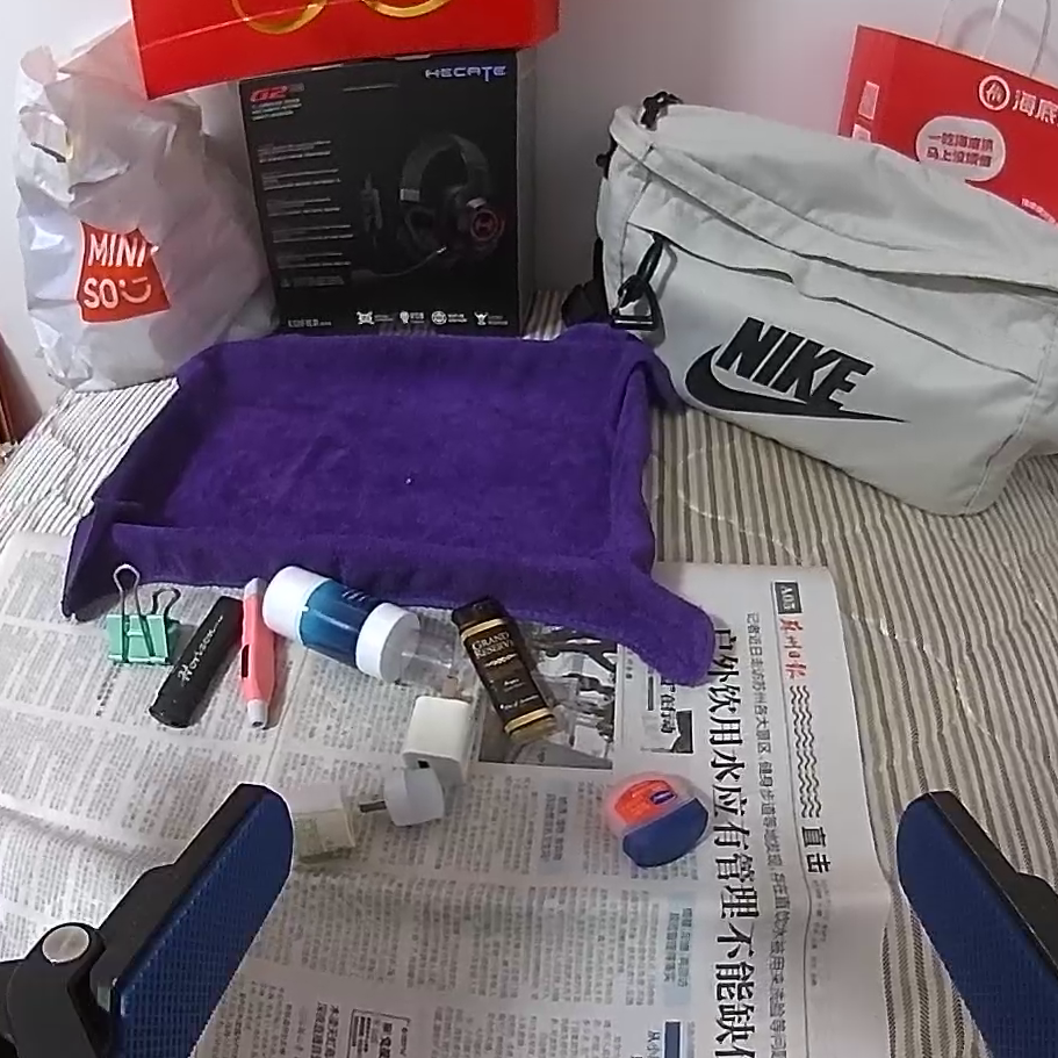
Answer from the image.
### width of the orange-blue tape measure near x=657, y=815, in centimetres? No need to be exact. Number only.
4

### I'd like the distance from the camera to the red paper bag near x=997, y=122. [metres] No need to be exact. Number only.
0.37

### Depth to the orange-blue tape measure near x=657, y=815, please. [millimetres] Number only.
272

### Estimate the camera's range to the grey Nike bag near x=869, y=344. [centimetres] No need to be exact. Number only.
38

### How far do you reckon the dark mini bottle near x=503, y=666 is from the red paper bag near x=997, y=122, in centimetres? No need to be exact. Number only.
50

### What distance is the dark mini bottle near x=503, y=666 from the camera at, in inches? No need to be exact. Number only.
13

